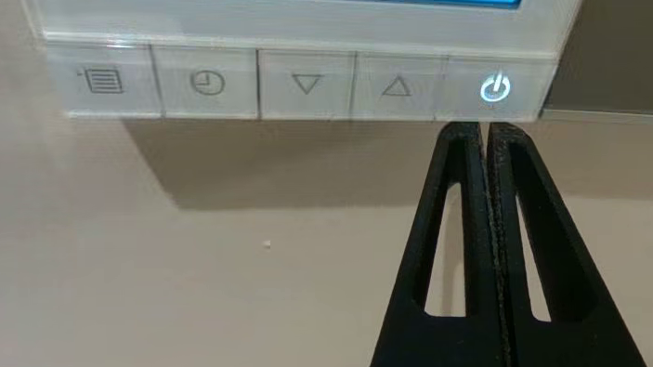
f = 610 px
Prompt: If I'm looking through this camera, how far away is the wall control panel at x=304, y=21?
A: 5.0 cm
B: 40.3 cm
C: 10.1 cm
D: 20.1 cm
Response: C

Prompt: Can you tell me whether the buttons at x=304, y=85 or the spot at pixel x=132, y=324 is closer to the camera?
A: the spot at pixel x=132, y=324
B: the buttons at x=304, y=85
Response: B

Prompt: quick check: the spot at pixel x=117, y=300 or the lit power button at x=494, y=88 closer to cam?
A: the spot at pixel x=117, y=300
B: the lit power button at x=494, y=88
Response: B

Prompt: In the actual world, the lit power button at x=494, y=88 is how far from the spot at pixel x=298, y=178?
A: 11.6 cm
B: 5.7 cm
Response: B

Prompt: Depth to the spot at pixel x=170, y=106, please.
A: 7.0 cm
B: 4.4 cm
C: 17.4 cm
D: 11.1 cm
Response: D

